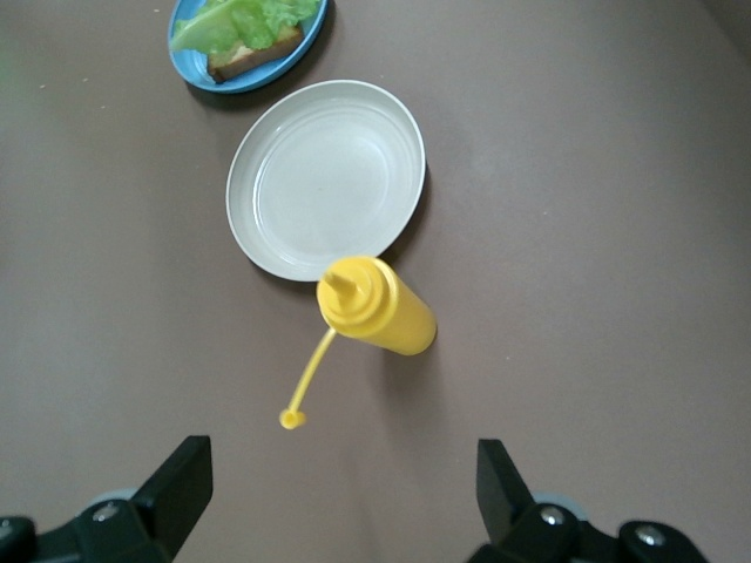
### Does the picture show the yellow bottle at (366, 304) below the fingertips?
no

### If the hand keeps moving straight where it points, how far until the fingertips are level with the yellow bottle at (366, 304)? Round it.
around 8 cm

